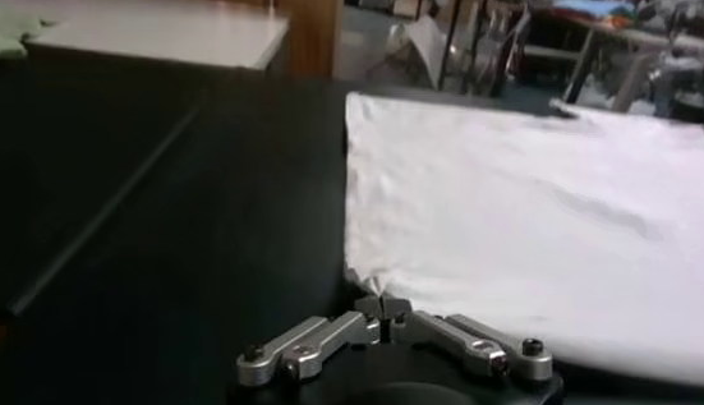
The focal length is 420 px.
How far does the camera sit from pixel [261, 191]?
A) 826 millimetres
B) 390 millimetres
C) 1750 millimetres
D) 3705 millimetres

B

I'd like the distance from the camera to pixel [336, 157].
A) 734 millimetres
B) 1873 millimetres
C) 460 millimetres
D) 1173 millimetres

C

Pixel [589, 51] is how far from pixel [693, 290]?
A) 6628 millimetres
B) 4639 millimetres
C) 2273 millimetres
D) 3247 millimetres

C

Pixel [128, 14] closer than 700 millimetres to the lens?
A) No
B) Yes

A

